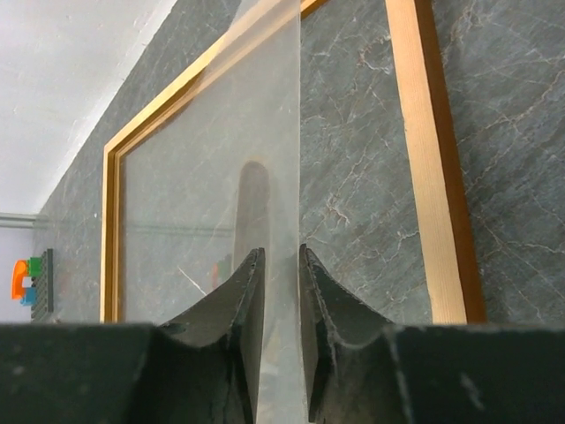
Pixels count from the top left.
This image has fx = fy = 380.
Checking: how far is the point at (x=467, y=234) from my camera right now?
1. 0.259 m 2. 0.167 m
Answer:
2.
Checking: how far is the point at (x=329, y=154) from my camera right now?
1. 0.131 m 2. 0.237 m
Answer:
2.
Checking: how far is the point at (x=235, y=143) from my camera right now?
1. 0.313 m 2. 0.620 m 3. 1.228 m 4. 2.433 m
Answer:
1.
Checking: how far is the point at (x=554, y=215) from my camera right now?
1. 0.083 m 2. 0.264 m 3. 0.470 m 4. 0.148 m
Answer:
4.
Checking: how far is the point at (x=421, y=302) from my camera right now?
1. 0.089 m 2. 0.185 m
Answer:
2.
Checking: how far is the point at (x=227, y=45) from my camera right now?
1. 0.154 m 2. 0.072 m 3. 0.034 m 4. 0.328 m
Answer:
4.
